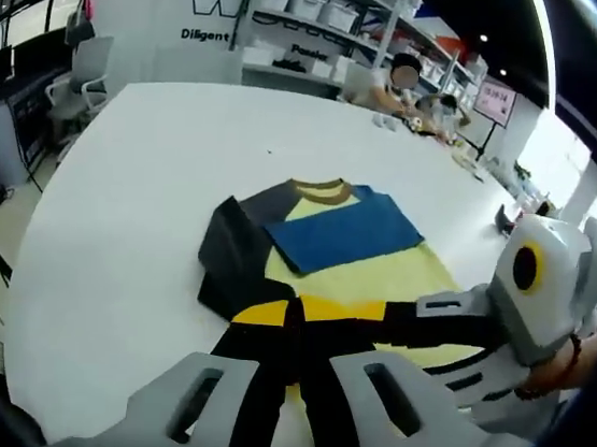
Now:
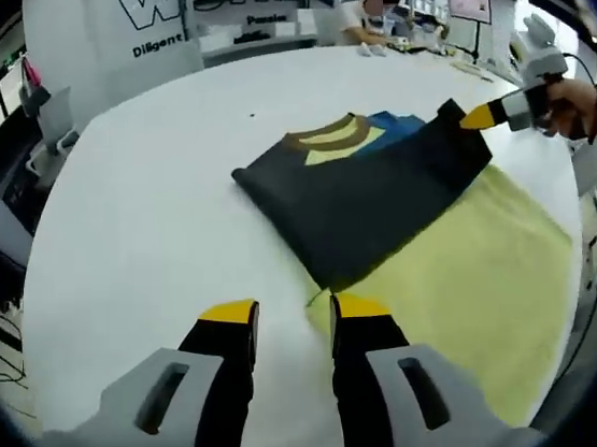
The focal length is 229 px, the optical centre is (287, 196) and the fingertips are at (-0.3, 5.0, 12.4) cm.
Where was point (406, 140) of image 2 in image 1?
[372, 212]
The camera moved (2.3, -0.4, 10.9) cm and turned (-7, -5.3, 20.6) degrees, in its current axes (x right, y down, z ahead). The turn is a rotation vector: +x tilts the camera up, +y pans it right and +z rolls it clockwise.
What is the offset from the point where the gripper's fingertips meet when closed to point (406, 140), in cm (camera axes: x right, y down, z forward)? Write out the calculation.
Match in image 1: (372, 212)
Lens distortion: too large to triangulate
Estimated depth ≈ 26.4 cm
Right of the camera ≈ 15.6 cm
Down from the camera ≈ -7.4 cm
From the fingertips = (right, down, depth) - fingertips = (15.6, -7.4, 26.4) - (-0.3, 5.0, 12.4) = (15.9, -12.4, 14.0) cm
Between the fingers? no
